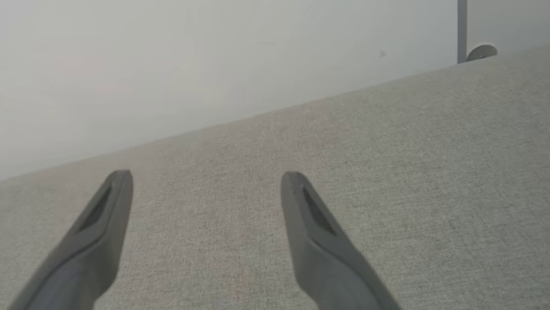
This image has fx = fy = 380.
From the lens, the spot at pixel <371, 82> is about 58 cm away.
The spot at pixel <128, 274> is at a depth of 27 cm.
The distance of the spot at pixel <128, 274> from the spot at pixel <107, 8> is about 37 cm.
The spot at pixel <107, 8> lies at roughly 47 cm from the camera.
